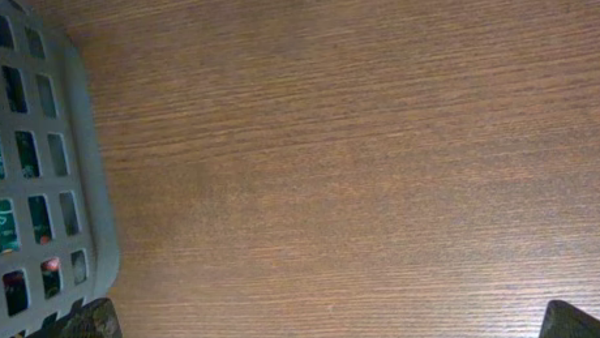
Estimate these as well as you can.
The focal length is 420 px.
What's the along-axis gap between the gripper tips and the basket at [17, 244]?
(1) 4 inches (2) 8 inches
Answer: (1)
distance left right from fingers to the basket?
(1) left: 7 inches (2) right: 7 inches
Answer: (1)
